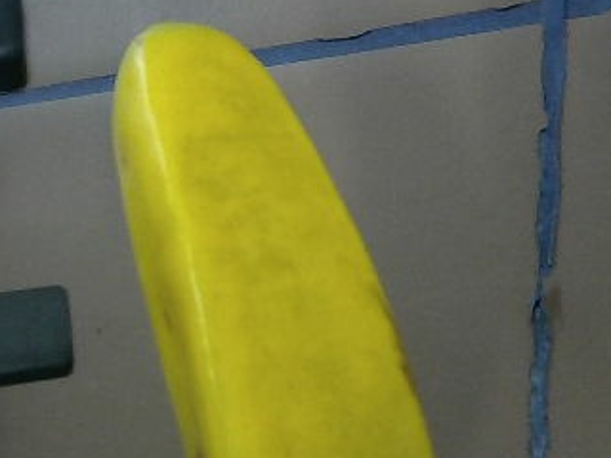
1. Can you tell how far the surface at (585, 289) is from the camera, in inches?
I'd say 12.8in.
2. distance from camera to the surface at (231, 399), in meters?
I'd estimate 0.118m.
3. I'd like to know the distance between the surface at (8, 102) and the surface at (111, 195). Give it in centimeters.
That's roughly 12.8cm.
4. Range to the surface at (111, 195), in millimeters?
Depth: 481mm.
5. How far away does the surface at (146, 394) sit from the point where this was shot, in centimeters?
Its depth is about 44.2cm.
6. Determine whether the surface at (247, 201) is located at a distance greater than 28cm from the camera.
no
